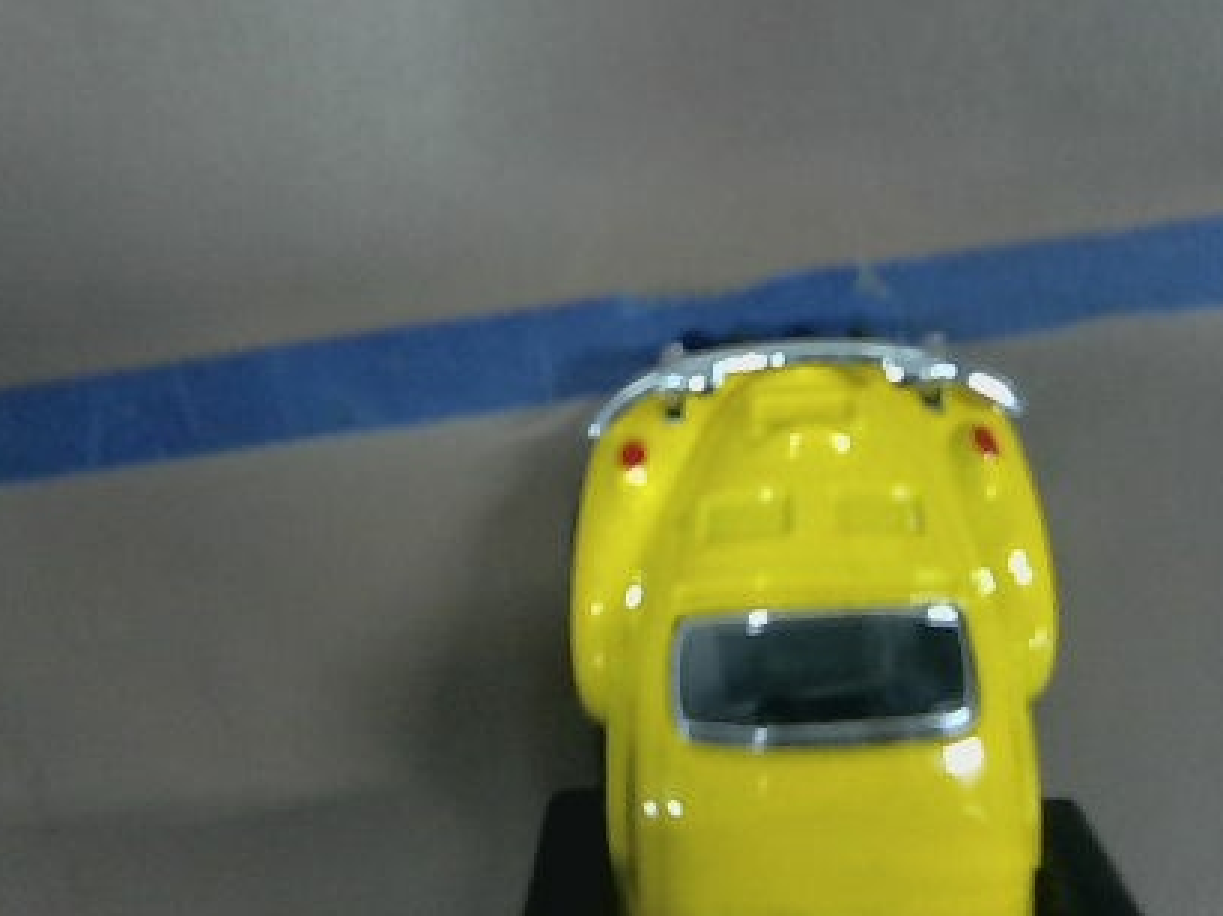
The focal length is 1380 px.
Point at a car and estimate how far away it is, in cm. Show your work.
Location: (809, 577)
Endpoints: (592, 716), (1030, 716)
Size in the image = 1030 - 592 = 438 px
Actual size ~ 4.3 cm
Distance from the camera = focal length * actual size / size in the image = 1380 * 4.3 / 438 = 13.5 cm
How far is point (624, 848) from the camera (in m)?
0.132
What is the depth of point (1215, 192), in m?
0.147
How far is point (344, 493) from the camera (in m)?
0.149
